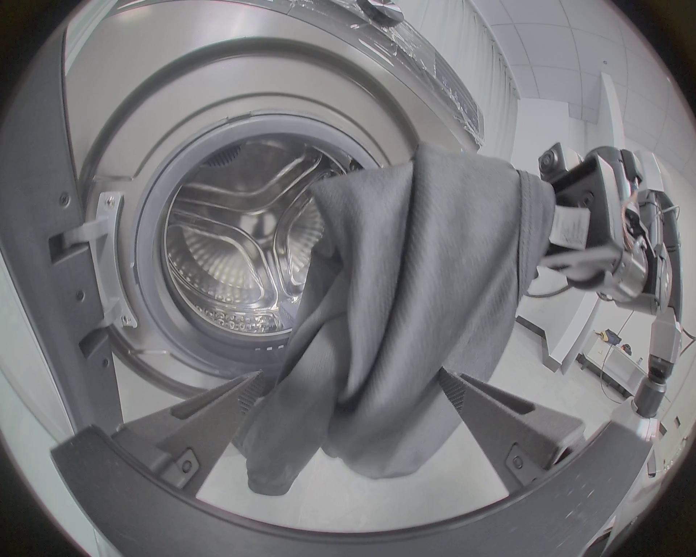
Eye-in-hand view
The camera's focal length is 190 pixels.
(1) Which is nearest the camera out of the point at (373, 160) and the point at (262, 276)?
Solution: the point at (373, 160)
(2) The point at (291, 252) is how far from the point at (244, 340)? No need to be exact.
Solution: 28 cm
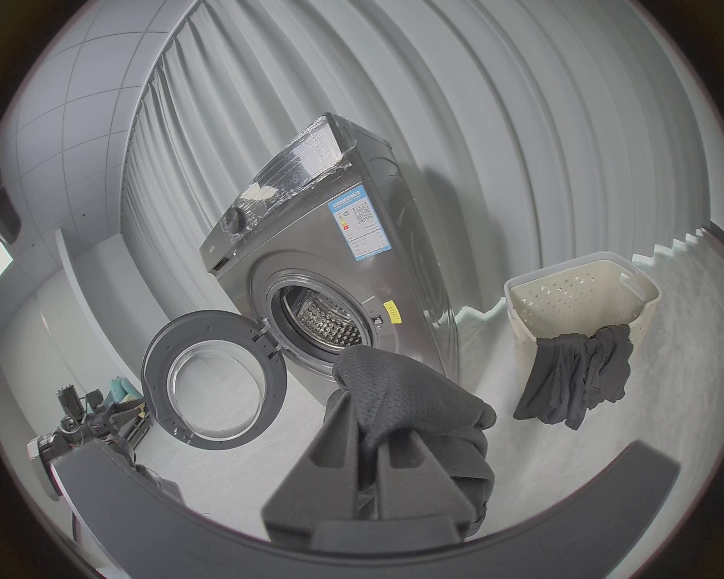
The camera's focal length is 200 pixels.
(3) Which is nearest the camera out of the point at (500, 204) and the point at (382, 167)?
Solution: the point at (382, 167)
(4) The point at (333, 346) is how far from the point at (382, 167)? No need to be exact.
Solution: 55 cm
